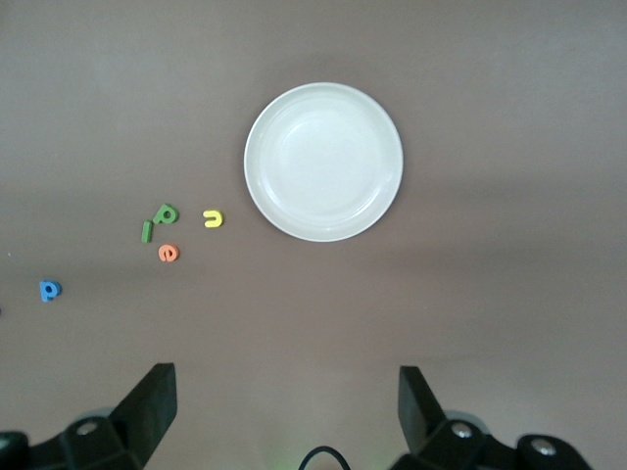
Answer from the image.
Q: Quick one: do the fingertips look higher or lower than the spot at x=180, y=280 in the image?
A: lower
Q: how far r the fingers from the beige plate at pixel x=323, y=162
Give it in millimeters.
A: 367
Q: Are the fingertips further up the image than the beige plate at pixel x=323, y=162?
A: no
